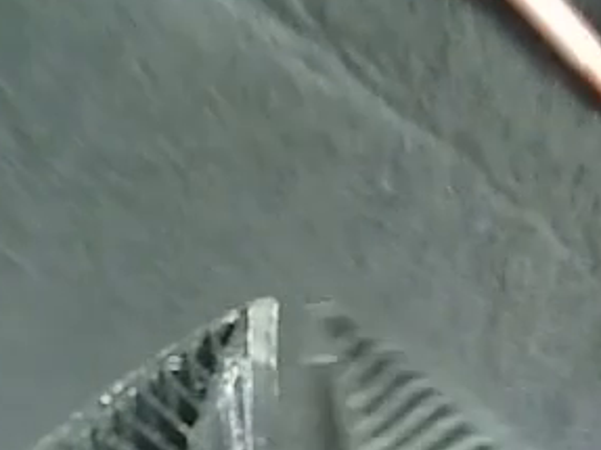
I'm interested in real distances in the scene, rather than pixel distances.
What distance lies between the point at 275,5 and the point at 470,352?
10.4 cm

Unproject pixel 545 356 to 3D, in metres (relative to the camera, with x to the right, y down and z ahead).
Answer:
(0.067, 0.036, 0.254)

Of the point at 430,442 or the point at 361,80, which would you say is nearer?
the point at 430,442

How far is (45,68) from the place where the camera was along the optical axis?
8.34 inches

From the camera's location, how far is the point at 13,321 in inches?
8.85

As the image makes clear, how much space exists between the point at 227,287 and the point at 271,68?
0.178ft

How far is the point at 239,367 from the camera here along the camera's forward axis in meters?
0.12

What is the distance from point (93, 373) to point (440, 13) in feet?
0.39

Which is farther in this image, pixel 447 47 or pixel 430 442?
pixel 447 47

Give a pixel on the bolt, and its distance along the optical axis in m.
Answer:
(566, 34), 0.220 m

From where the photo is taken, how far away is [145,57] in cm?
21.5

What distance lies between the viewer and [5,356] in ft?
0.74

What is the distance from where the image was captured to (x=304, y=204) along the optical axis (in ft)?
0.76

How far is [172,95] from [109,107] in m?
0.01

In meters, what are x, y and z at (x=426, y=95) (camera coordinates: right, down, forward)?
(0.031, -0.032, 0.229)

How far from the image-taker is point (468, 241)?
0.24 m

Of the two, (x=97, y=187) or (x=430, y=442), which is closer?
(x=430, y=442)

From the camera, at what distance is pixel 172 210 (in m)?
0.23
